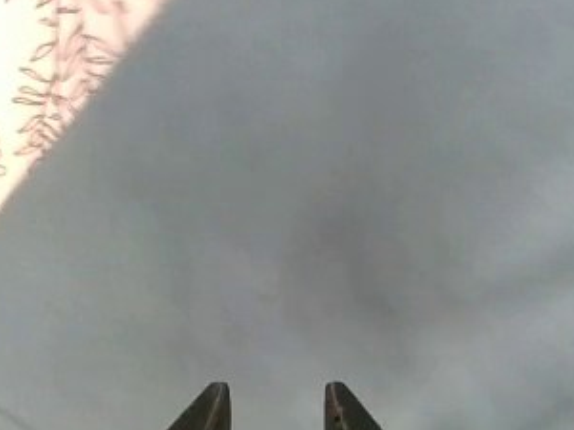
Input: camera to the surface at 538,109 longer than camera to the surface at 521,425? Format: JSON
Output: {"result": false}
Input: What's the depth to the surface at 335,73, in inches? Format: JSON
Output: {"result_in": 6.2}
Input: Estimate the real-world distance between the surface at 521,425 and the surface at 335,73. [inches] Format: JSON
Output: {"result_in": 3.8}
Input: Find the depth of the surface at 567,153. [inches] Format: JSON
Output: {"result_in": 6.0}
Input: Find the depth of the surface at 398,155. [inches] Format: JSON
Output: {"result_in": 6.3}
